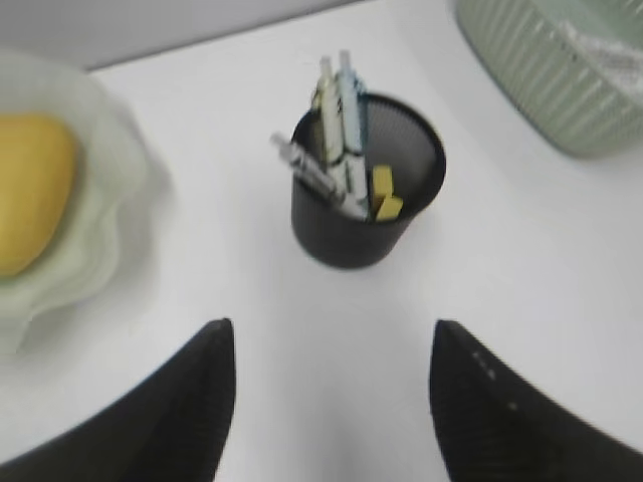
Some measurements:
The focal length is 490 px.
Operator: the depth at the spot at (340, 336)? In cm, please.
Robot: About 32.1 cm.
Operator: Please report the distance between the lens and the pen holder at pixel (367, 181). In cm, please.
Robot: About 32.7 cm.
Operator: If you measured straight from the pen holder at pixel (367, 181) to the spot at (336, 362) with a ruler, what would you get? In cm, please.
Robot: About 11.9 cm.
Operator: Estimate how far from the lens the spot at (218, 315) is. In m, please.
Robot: About 0.320 m.
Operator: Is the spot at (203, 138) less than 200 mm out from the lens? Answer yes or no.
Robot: No.
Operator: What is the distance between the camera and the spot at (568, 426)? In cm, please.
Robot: About 7.5 cm.
